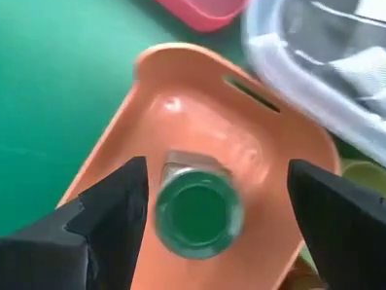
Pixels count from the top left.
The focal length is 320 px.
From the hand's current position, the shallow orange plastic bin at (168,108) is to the left.
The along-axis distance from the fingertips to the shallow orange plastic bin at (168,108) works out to 0.152 m.
